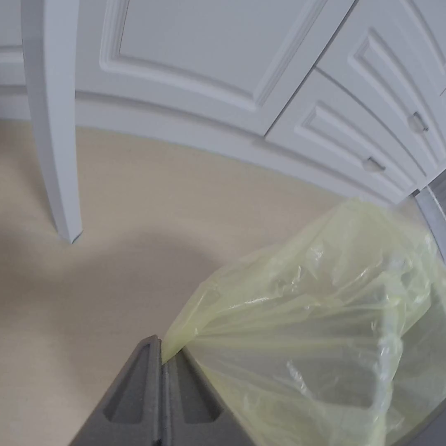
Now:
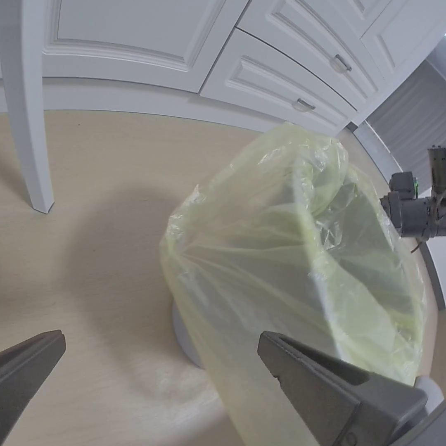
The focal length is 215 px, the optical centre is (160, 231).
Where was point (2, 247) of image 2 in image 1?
[15, 268]
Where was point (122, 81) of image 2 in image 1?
[182, 112]
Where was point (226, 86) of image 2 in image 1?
[296, 133]
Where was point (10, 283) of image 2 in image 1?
[13, 309]
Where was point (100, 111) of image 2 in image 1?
[155, 139]
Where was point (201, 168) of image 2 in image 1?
[253, 221]
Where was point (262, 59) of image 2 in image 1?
[338, 107]
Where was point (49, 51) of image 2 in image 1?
[109, 67]
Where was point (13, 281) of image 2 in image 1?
[16, 308]
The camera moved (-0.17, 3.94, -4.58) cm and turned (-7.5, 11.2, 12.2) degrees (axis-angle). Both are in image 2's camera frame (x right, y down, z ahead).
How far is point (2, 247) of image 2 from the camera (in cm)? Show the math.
In image 1: (15, 268)
Lens distortion: too large to triangulate
Depth ≈ 25.7 cm
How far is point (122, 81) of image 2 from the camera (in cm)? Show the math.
In image 1: (182, 112)
Lens distortion: too large to triangulate
Depth ≈ 39.4 cm
